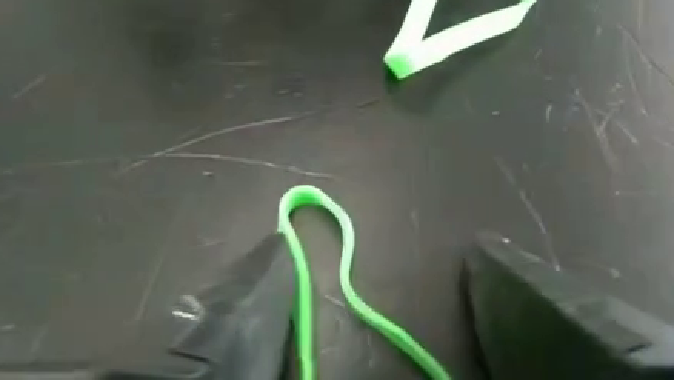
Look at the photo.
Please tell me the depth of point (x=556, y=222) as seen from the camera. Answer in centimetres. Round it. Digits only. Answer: 11
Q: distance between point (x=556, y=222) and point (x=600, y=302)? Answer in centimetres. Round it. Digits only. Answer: 4
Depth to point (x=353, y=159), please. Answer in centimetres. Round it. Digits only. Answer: 11
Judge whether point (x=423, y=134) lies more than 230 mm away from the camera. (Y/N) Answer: N.
